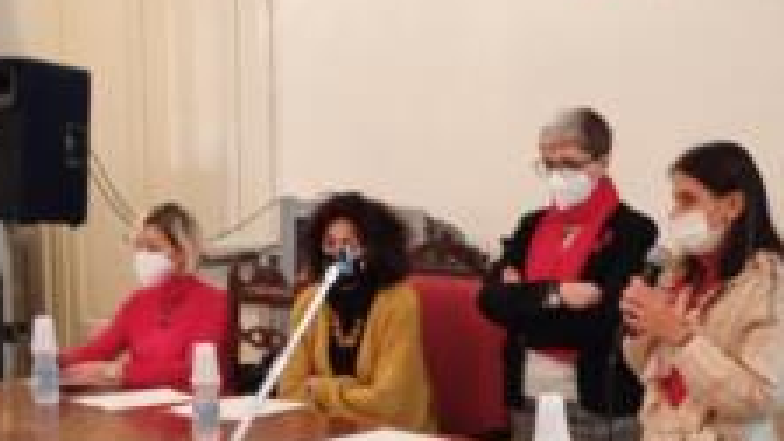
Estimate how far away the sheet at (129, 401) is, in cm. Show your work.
Opposite edges: (75, 403), (187, 394)
True size ≈ 32.9 cm
Apparent size = sqrt((187 - 75)^2 + (403 - 394)^2) = 112 px
Focal length ≈ 1420 px
Depth = focal length * true size / apparent size = 1420 * 32.9 / 112 = 417.1 cm
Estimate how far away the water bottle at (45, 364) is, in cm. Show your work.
Opposite edges: (45, 313), (45, 404)
True size ≈ 25.7 cm
Apparent size = 404 - 313 = 91 px
Depth = focal length * true size / apparent size = 1420 * 25.7 / 91 = 401.0 cm
